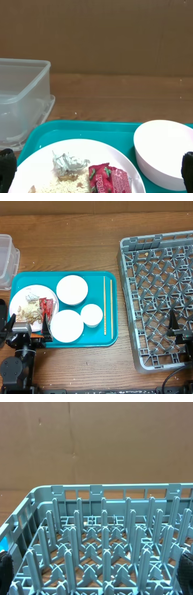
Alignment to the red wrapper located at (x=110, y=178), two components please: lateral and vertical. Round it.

Just 1 centimeter right and 12 centimeters down.

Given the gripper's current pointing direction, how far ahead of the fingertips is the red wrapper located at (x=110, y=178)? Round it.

That'd be 8 centimeters.

